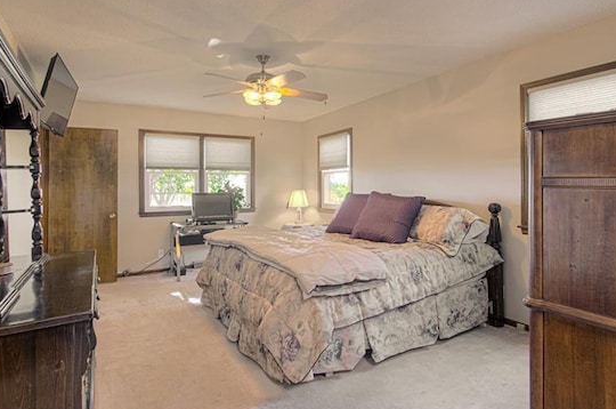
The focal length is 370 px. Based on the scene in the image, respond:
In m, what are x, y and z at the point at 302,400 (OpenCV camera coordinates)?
(-0.03, 1.10, 2.14)

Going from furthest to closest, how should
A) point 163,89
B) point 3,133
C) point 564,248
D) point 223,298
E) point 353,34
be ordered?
1. point 163,89
2. point 223,298
3. point 353,34
4. point 3,133
5. point 564,248

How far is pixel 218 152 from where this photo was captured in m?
5.83

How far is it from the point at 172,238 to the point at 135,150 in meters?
1.34

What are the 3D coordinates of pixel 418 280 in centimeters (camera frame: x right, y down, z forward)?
(82, 56, 277)

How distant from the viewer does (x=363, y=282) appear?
8.10 feet

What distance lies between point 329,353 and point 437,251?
1.24 m

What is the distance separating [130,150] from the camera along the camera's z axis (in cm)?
523

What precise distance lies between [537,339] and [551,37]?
2.55m

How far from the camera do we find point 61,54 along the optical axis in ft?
10.3

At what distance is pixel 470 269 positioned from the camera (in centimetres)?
308

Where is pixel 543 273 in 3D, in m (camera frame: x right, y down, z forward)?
(0.90, 0.26, 1.42)

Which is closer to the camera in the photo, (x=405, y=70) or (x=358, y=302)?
(x=358, y=302)

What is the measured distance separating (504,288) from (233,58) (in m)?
3.15

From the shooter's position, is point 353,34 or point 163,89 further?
point 163,89

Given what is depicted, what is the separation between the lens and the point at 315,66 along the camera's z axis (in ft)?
11.6

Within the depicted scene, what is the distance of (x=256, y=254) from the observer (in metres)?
2.87

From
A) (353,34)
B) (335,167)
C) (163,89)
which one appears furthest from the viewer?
(335,167)

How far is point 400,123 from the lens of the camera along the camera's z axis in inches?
172

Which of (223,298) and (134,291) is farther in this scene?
(134,291)

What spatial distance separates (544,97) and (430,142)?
3.91 feet

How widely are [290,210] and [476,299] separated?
12.3 feet

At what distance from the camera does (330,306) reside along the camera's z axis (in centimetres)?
232
